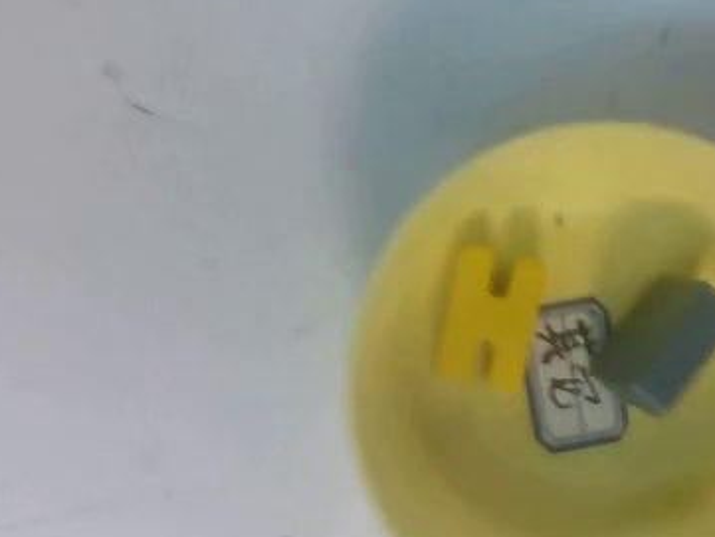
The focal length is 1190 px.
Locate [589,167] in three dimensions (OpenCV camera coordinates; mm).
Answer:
(58, -26, 299)

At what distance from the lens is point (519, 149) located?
0.289 metres

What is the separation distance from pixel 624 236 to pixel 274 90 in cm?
10.1

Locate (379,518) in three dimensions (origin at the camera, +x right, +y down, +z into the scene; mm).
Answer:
(5, 58, 278)

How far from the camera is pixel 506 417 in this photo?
318mm

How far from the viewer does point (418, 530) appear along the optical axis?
0.289 meters

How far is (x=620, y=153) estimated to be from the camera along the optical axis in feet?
0.959

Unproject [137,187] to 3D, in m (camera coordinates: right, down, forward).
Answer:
(-0.058, -0.021, 0.319)

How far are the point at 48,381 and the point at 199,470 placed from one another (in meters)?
0.045

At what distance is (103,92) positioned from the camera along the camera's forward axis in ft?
1.050

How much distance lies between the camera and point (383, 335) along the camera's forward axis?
0.292 metres

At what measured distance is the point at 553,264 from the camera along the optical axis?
318mm

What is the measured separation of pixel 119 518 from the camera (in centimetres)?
31.6

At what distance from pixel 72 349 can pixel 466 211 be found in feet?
0.358

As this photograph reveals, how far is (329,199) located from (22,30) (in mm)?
91

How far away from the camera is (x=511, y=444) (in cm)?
31.8

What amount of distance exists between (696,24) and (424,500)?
0.488 feet

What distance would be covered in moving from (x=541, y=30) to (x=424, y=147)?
4.5 centimetres
